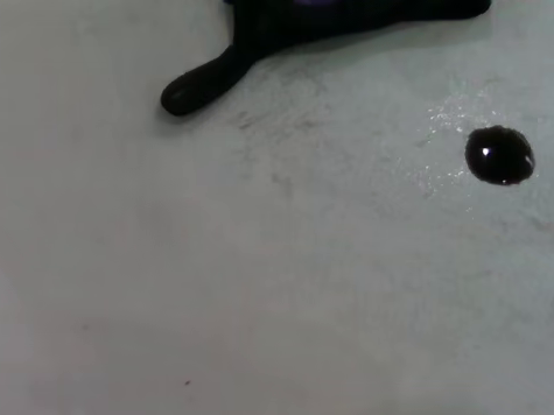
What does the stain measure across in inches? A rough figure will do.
1
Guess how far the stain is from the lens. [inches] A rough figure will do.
10
